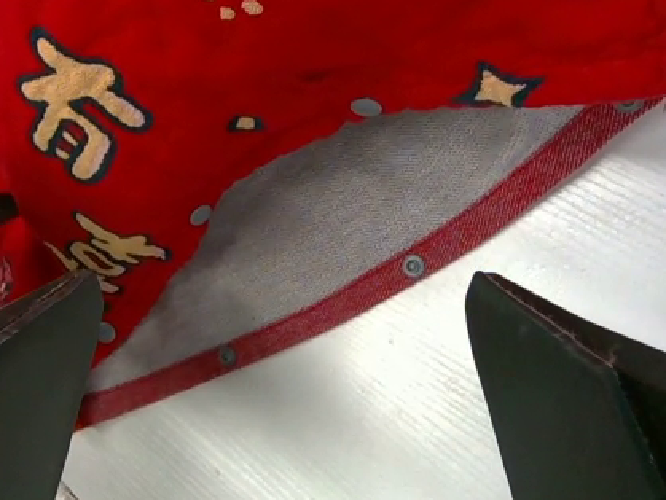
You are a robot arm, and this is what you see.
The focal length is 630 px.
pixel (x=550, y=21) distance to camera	21 cm
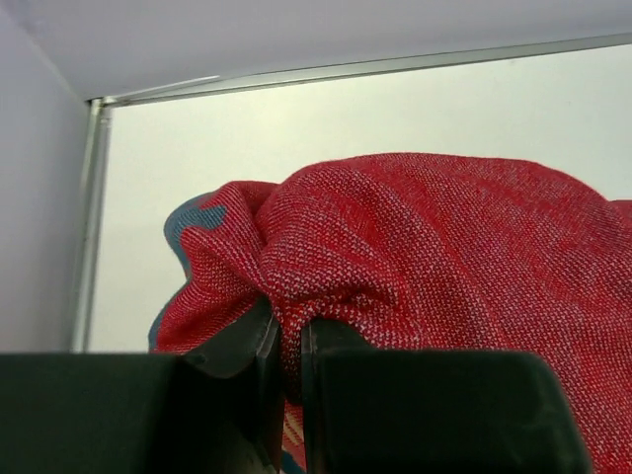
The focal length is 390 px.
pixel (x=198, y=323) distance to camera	13 cm
